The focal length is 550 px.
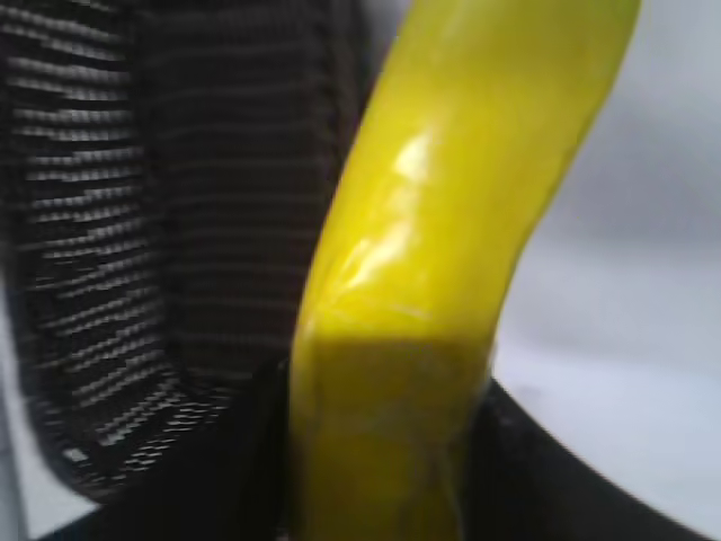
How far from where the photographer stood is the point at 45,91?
0.987ft

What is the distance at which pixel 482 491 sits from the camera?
0.09 m

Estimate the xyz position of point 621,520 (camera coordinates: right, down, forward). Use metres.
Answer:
(0.030, 0.031, 0.065)

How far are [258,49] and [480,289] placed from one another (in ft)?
0.87

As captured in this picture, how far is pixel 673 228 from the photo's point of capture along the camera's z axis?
0.27m

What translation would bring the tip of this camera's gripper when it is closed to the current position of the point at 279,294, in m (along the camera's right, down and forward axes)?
(-0.050, -0.007, 0.206)

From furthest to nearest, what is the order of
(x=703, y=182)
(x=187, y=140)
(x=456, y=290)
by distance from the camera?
(x=187, y=140) → (x=703, y=182) → (x=456, y=290)

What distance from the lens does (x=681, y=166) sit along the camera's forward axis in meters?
0.27

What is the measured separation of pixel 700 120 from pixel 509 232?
0.765ft

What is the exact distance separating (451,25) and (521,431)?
64 millimetres

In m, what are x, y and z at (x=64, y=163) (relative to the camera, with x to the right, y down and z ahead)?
(-0.163, -0.048, 0.308)

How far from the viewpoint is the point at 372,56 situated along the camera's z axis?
0.30 metres

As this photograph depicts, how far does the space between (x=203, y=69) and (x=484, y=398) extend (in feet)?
0.92

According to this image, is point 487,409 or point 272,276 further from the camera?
point 272,276

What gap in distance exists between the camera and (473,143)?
0.08 metres

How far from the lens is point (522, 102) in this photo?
0.09m

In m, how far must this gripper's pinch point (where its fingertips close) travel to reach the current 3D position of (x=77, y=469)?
0.21

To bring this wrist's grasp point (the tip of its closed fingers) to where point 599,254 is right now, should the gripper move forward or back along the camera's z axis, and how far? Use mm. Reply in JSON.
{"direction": "forward", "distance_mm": 164}

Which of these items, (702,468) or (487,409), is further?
(702,468)

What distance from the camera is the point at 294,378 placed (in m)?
0.09

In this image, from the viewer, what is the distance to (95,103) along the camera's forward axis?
32.1cm

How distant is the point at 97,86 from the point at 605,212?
0.944ft

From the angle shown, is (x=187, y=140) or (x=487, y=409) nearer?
(x=487, y=409)

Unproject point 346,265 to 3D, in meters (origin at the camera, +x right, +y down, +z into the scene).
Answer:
(-0.002, 0.002, 0.087)

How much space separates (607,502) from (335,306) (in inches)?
1.76

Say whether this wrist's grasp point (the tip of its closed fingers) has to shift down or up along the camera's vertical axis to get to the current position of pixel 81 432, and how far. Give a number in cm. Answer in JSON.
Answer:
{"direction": "down", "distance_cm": 5.9}

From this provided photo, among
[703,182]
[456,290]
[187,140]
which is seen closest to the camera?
[456,290]
